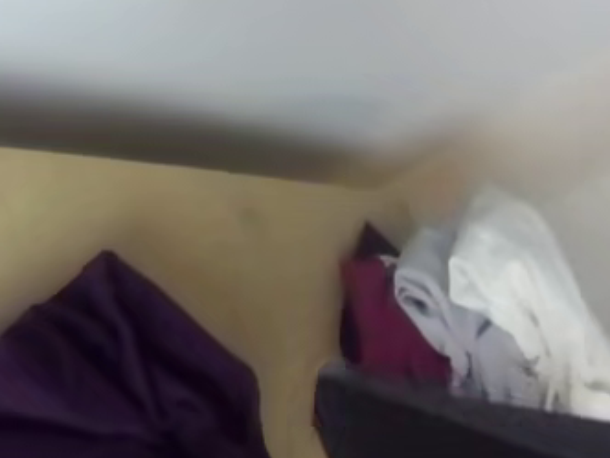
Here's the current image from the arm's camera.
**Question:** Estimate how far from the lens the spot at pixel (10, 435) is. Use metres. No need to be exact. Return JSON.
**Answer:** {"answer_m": 0.26}

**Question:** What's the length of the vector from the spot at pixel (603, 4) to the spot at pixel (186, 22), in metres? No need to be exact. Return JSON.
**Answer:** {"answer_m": 0.58}

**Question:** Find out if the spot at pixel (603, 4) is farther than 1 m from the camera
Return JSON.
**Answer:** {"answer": false}

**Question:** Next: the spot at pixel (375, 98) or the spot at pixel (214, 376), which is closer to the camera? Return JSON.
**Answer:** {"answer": "spot at pixel (214, 376)"}

